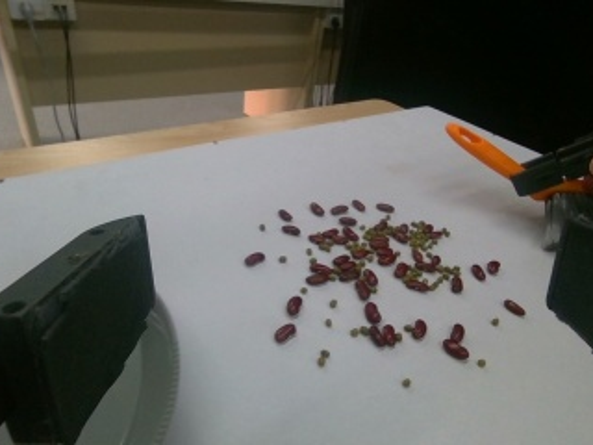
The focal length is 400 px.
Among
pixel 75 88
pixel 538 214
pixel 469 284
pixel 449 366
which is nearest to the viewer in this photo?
pixel 449 366

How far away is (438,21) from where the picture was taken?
3.514 feet

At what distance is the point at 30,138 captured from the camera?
136.4cm

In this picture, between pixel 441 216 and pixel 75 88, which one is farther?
pixel 75 88

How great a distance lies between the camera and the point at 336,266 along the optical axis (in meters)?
0.295

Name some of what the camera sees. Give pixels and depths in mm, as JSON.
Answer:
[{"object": "beans", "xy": [369, 269], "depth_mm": 289}]

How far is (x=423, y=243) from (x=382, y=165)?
14.9 cm

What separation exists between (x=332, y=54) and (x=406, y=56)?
2.025 ft

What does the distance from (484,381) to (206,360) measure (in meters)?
0.156

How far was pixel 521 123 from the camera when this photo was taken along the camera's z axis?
879 millimetres

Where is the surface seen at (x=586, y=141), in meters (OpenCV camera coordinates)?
(0.256, -0.071, 0.345)

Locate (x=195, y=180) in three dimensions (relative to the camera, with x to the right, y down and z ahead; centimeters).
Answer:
(-9.3, -3.9, 37.3)

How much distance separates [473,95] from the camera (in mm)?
992

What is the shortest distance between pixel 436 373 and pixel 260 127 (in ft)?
1.357

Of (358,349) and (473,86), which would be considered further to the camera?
(473,86)

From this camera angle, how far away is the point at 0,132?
6.118ft

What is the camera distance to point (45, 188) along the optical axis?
33.3 centimetres

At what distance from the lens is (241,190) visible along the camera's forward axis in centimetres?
37.0
